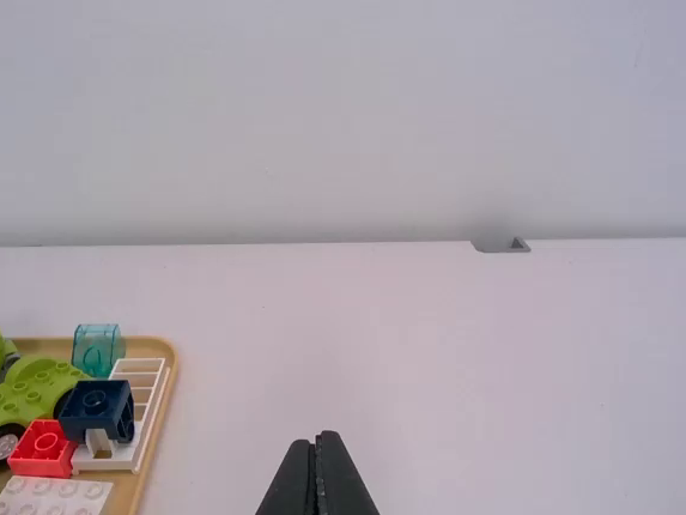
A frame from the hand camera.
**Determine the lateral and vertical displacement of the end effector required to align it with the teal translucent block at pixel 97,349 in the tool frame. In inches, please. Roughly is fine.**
Left by 7 inches / down by 5 inches.

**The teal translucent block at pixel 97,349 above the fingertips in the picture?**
Yes.

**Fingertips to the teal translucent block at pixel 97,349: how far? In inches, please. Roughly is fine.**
13 inches.

